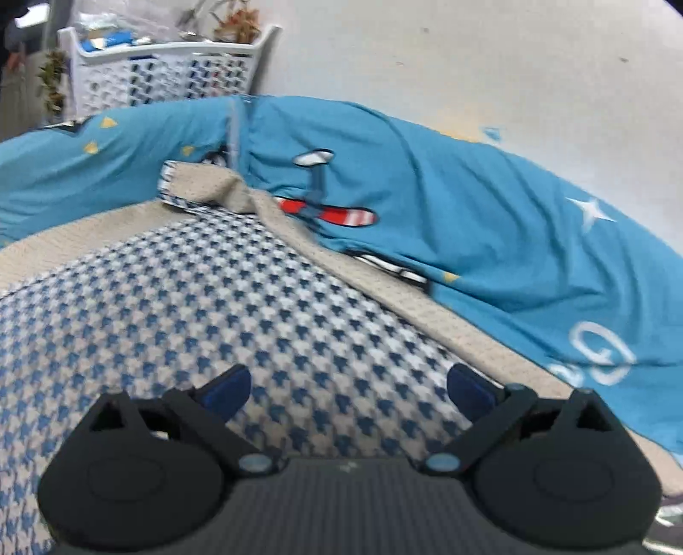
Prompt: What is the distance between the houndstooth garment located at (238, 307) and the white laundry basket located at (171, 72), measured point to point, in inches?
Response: 18.2 inches

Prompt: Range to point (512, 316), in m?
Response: 0.272 metres

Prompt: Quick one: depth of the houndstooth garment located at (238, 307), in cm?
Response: 28.8 centimetres

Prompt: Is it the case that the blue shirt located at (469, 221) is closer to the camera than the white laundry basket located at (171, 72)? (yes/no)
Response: Yes

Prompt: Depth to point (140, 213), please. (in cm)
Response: 38.1 centimetres

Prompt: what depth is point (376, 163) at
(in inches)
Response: 13.6 inches

